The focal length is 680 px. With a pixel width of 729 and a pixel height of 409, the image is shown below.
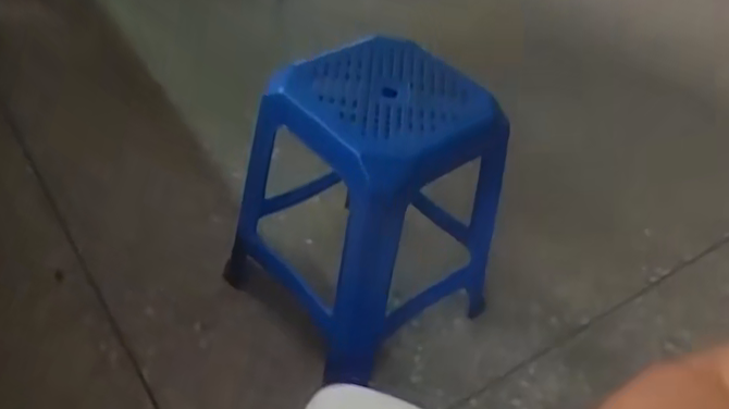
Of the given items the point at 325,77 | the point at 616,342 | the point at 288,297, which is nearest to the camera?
the point at 325,77

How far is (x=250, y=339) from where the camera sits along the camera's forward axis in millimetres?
1136

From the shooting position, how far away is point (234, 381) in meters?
1.057

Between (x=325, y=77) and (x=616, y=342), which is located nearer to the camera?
(x=325, y=77)

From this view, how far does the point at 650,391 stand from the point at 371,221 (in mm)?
699

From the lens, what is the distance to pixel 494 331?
1254 millimetres

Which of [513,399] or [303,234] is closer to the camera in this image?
[513,399]

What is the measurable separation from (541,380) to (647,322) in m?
0.313

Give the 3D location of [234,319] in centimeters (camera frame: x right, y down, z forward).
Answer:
(-22.4, 19.7, 117.7)

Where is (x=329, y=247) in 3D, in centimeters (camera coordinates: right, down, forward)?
(-7.3, 8.8, 140.8)

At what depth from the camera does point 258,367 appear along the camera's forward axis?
1.082 meters

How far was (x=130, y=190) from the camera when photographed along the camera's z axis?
1367mm

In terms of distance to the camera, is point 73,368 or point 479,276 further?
point 479,276

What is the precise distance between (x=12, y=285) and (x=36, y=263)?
0.207 feet

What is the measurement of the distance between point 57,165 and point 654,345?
1215 mm

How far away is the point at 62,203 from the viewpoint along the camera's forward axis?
135.6cm

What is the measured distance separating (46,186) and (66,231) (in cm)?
10.9

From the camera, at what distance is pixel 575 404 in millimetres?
1103

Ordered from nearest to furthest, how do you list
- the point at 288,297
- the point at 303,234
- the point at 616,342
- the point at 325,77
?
the point at 325,77
the point at 288,297
the point at 616,342
the point at 303,234

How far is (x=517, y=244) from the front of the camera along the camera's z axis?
1.403m

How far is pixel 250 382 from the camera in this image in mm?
1057

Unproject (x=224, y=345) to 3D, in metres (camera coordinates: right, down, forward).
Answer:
(-0.231, 0.233, 1.133)

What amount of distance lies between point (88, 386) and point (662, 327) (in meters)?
1.039
